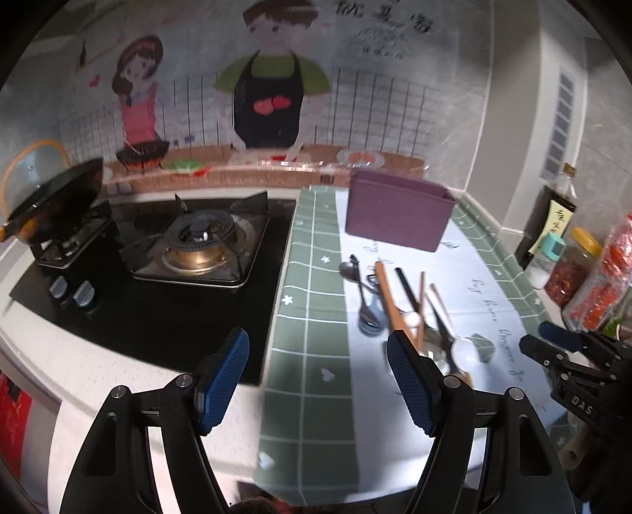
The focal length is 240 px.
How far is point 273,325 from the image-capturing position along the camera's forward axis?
0.279 metres

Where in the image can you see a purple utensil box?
(398, 216)

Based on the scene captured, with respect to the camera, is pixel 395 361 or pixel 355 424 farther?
pixel 355 424

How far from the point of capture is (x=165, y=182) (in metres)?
0.563

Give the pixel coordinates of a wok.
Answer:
(51, 197)

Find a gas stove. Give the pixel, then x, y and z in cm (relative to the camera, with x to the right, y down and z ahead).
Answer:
(196, 244), at (-17.7, -3.3, 32.7)

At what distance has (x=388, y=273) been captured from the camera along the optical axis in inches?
14.43

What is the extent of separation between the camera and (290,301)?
0.302 meters

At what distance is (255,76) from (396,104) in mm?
333

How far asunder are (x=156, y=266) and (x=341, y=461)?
0.363 m

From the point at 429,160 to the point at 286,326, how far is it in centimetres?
54.1

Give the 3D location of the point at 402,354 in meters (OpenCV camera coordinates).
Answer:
(0.036, 0.037, 0.094)

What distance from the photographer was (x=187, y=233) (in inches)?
14.14

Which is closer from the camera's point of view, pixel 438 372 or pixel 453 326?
pixel 438 372

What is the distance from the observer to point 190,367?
0.719 feet

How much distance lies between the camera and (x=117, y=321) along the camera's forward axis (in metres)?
0.242

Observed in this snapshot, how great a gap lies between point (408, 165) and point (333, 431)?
58.9 cm

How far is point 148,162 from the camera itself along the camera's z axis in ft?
1.744

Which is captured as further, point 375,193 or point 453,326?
point 375,193

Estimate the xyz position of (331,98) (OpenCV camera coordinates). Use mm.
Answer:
(33, -382, 454)
